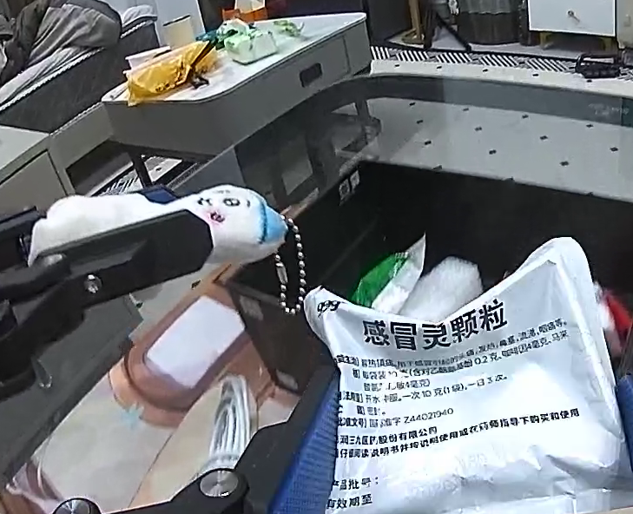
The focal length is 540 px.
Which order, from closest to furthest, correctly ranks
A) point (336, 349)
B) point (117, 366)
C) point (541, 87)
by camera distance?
point (336, 349)
point (117, 366)
point (541, 87)

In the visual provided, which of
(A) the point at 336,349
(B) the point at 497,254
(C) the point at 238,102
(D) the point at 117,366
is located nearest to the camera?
(A) the point at 336,349

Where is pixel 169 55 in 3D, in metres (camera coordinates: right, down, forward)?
(-0.404, -0.496, 1.266)

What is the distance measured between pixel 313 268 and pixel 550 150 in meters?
0.29

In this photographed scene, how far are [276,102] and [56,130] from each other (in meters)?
0.99

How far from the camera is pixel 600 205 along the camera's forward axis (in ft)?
0.74

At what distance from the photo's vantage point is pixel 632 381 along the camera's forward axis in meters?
0.10

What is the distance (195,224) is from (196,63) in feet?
3.80

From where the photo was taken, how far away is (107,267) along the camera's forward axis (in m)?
0.14

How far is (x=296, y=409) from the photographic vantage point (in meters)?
0.11

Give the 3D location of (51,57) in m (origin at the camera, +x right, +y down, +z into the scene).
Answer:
(-1.005, -0.670, 1.655)

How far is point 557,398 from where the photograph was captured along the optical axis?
0.346 feet

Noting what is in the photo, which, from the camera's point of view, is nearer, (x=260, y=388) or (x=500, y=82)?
(x=260, y=388)

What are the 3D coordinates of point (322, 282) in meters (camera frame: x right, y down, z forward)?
(0.003, 0.014, 0.298)

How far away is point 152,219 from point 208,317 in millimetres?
209

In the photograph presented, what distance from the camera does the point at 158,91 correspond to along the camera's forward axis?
3.910ft

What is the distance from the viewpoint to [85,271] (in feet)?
0.45

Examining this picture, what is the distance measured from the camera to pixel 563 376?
0.11 metres

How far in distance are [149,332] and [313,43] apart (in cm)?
104.7

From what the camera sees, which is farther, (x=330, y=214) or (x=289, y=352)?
(x=330, y=214)

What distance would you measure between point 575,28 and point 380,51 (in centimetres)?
85.2

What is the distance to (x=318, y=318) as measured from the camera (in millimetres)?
127

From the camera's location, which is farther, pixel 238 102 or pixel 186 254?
pixel 238 102
